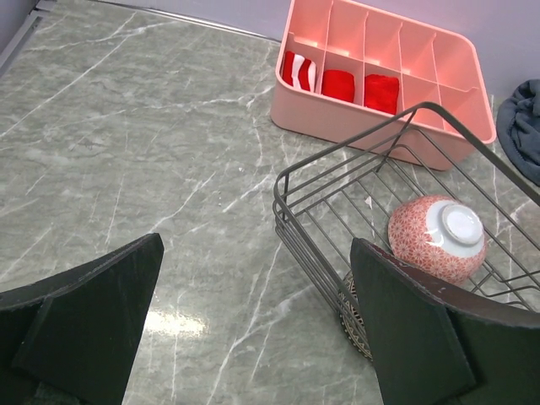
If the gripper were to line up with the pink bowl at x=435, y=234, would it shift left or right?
It's right for the pink bowl.
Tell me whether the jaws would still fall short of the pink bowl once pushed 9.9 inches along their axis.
no
